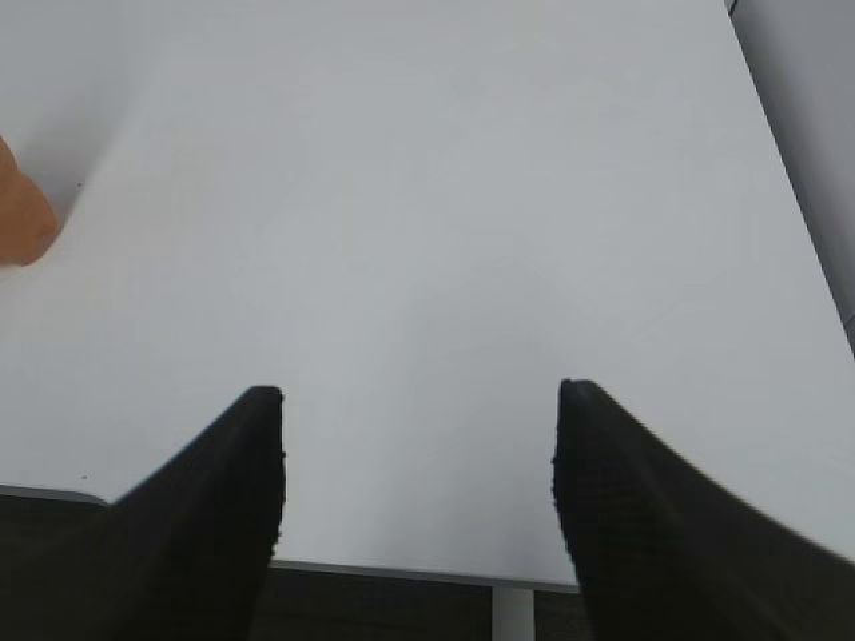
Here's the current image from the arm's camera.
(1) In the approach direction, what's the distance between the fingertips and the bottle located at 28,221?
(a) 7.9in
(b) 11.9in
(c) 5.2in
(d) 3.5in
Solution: b
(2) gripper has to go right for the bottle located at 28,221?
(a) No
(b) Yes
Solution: a
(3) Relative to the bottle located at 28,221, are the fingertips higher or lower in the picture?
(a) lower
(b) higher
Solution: a
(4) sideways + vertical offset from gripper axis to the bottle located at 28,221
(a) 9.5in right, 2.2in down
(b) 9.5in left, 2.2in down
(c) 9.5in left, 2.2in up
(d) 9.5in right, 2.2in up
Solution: b
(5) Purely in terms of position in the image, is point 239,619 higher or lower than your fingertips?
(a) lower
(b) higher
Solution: a
